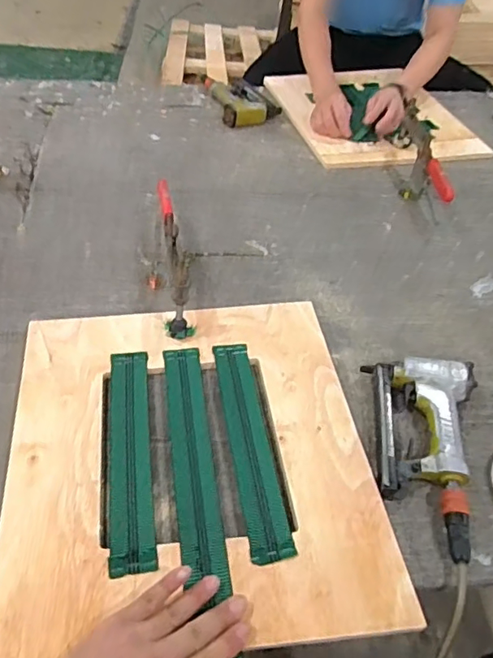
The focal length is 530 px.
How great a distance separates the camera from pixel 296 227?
0.948 m

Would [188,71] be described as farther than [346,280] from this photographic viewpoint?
Yes

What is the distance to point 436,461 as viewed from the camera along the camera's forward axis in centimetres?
61.5

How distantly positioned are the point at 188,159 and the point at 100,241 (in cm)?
31.3

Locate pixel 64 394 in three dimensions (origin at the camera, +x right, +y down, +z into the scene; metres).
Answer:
(-0.223, 0.080, 0.642)

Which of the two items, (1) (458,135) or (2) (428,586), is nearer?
(2) (428,586)

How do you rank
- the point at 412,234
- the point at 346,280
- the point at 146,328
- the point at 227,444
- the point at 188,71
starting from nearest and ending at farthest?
the point at 227,444 → the point at 146,328 → the point at 346,280 → the point at 412,234 → the point at 188,71

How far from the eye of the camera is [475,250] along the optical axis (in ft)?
3.133

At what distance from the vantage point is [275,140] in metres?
1.158

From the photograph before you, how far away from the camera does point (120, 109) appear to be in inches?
47.12

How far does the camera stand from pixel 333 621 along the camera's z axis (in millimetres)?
500

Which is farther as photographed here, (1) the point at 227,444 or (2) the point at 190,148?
(2) the point at 190,148

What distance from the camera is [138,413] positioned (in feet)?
2.091

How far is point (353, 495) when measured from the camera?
588mm

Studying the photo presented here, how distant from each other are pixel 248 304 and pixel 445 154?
0.681 metres

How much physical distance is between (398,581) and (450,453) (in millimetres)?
166

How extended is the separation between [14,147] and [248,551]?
0.905 metres

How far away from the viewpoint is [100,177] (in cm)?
99.6

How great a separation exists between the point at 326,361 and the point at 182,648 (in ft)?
1.268

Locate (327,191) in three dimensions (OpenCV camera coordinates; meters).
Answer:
(0.159, -0.271, 1.043)

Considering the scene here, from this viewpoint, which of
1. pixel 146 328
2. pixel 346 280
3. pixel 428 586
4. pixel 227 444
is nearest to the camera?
pixel 428 586

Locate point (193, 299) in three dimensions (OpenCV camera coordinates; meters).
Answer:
(-0.080, -0.045, 0.797)

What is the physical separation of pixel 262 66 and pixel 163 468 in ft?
4.260
